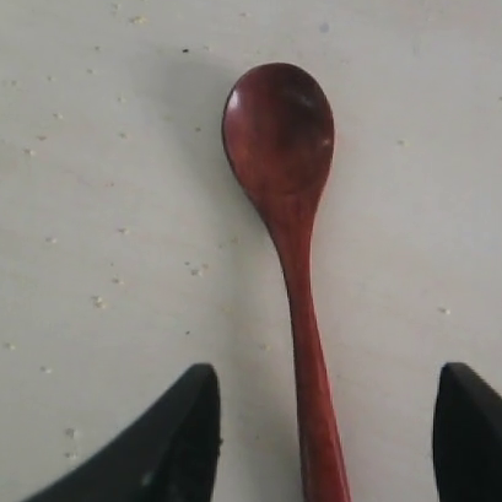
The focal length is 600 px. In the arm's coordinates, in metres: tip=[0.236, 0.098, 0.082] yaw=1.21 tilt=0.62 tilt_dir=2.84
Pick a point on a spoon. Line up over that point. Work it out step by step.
Spoon: pixel (278, 120)
Going straight down, the gripper lands at: (334, 405)
Offset right in the picture ≈ -0.022 m
Offset up in the picture ≈ 0.100 m
Picture right, in the arm's axes = (cos(yaw), sin(yaw)) = (cos(1.21), sin(1.21)) = (0.353, 0.936)
Picture up, in the arm's axes = (-sin(yaw), cos(yaw)) = (-0.936, 0.353)
Move = offset right × picture right + offset up × picture up = -0.022 × (0.353, 0.936) + 0.100 × (-0.936, 0.353) = (-0.101, 0.015) m
Goal = tip + move = (0.236, 0.098) + (-0.101, 0.015) = (0.135, 0.113) m
Length of the move = √((-0.101)² + 0.015²) = 0.102 m
Lined up already (within 0.02 m)? 0.102 ≥ 0.02, so no
